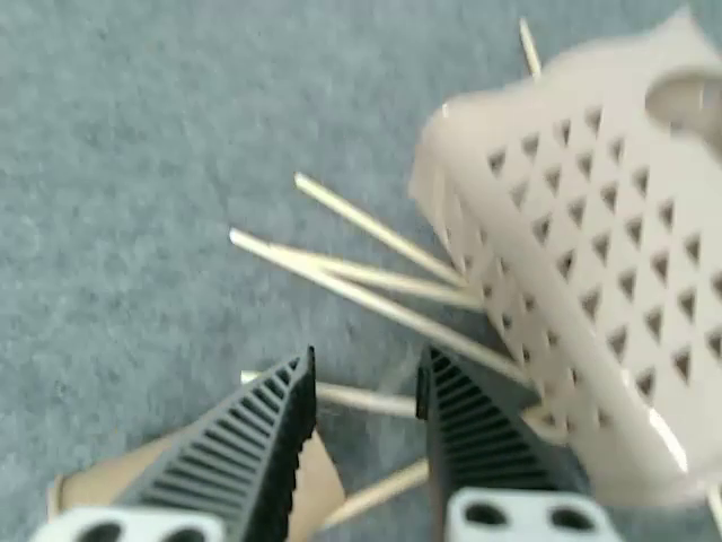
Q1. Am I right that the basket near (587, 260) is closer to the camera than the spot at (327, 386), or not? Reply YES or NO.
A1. YES

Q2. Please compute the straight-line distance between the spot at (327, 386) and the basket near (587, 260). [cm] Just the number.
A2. 12.0

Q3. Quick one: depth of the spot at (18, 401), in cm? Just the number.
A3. 22.2

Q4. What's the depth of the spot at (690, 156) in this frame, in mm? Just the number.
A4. 192

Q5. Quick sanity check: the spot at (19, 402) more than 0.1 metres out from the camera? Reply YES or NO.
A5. YES

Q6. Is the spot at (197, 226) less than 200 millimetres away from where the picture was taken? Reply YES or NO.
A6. NO

